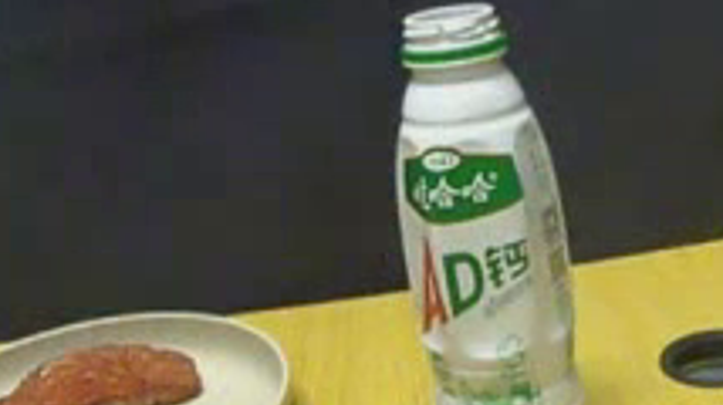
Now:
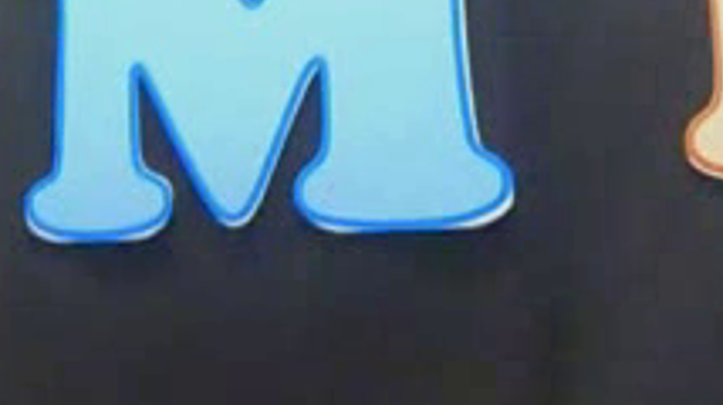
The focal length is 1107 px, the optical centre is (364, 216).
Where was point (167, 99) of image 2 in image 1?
out of view
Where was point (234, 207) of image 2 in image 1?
out of view
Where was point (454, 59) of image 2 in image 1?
out of view
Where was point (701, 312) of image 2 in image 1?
out of view
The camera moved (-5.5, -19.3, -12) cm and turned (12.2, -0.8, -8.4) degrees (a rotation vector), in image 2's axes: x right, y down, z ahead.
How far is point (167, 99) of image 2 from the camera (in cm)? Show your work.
Same point in image 1: out of view, so can't triangulate
Depth ~ 77.2 cm
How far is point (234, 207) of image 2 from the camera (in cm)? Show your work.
Same point in image 1: out of view, so can't triangulate
Depth ~ 76.8 cm
